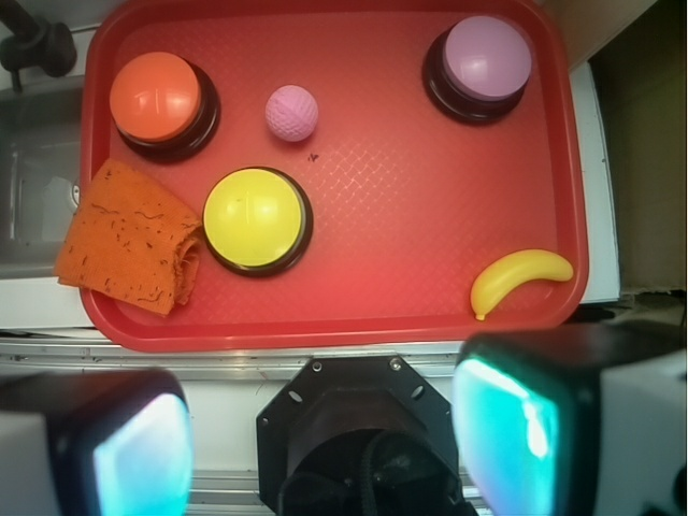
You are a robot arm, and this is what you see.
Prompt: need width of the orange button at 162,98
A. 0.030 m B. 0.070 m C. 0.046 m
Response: B.

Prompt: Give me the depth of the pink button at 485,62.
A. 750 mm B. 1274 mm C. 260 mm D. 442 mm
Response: C.

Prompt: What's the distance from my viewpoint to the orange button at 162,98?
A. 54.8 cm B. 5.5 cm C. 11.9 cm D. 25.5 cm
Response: D.

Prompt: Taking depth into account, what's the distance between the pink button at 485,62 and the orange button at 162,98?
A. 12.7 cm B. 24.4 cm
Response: B.

